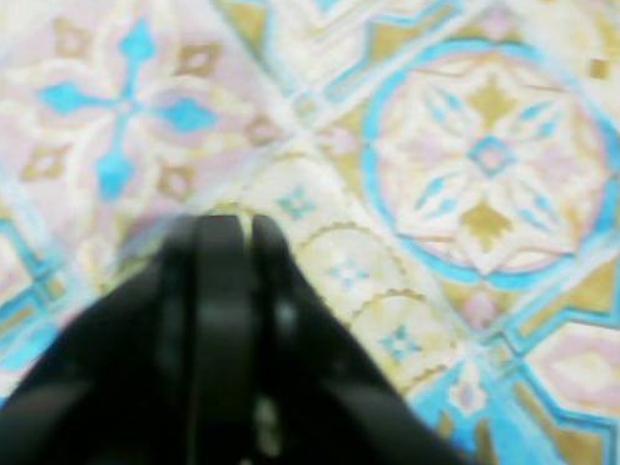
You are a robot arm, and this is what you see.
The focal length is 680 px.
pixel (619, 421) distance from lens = 9 inches
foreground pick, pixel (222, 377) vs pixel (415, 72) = pixel (222, 377)
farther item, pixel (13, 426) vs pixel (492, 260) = pixel (492, 260)
